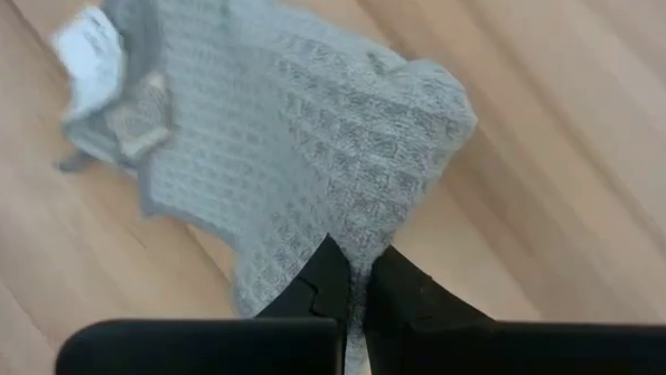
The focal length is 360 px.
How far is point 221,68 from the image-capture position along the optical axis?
156 mm

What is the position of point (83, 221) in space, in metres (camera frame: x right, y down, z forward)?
(-0.149, 0.020, 0.211)

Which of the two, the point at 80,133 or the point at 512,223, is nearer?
the point at 512,223

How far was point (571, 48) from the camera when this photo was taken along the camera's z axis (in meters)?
0.14

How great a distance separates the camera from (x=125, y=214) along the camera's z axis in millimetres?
203

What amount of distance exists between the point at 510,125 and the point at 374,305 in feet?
0.35

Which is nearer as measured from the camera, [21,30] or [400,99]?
[400,99]

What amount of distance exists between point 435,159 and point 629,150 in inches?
4.17

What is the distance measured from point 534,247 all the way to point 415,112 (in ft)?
0.34

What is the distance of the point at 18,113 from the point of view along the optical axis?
0.685 feet

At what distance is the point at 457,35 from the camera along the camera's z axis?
0.15 meters

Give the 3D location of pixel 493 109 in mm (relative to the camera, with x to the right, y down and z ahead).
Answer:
(67, -33, 152)

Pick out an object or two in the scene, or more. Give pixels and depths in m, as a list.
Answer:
- tag (88, 41): 0.171 m

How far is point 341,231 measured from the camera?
0.312 ft

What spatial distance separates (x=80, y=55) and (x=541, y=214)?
0.23m

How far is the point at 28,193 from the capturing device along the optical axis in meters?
0.22

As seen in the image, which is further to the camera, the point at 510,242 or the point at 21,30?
the point at 21,30

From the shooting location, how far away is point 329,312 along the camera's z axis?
6.1 cm
